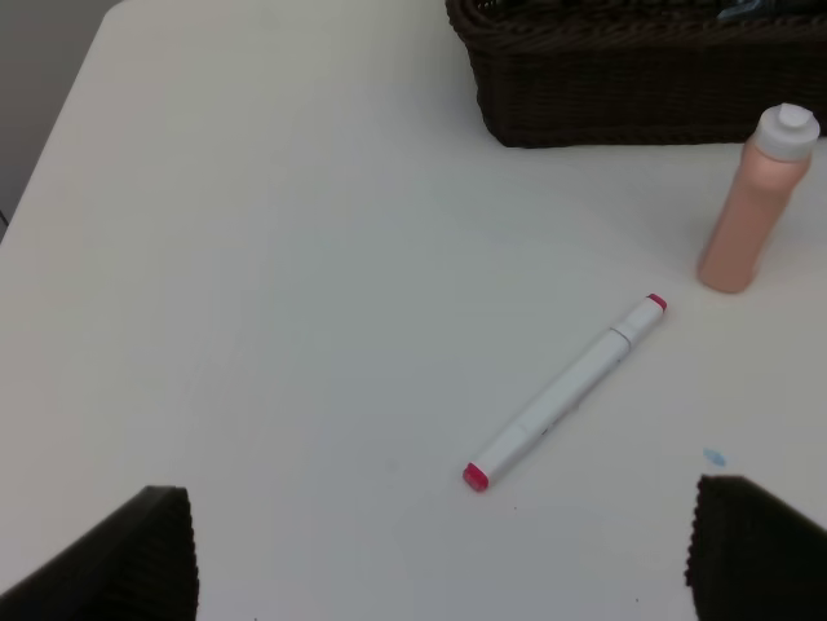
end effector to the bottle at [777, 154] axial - 25.2 cm
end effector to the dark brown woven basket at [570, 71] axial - 36.1 cm
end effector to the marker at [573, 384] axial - 23.9 cm
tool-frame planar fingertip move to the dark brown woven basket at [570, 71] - 8.3 cm right; 2.8 cm up
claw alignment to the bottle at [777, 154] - 15.8 cm right; 0.3 cm up
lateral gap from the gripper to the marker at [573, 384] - 7.3 cm right
